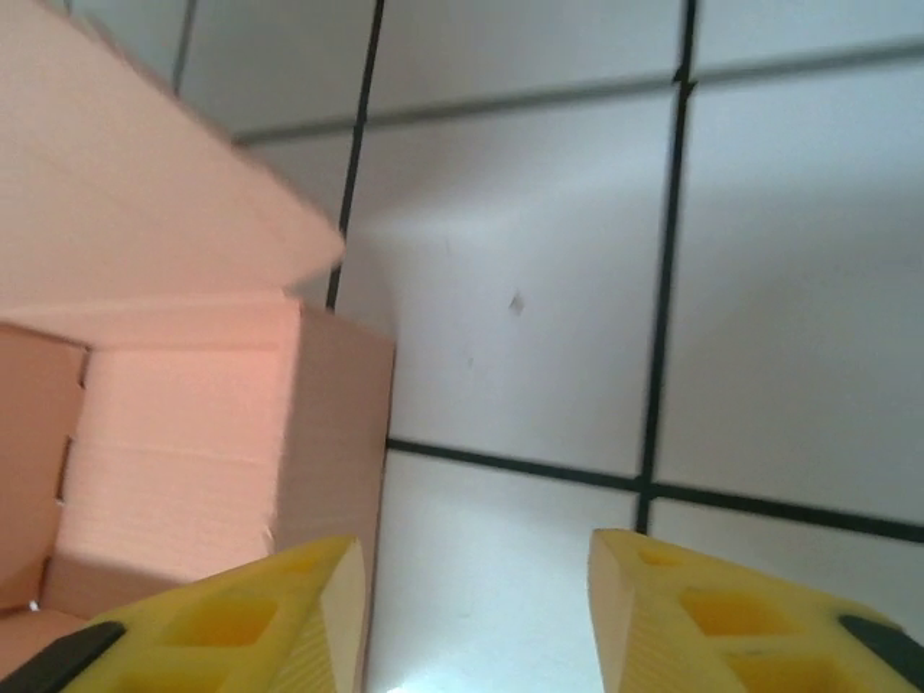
Do you need to move left to be aligned with the box at x=194, y=417? Answer yes or no.
Answer:
yes
Teleop check — nudging the hand 79mm forward, would it still be short of the box at x=194, y=417? Answer yes or no.
Answer:
yes
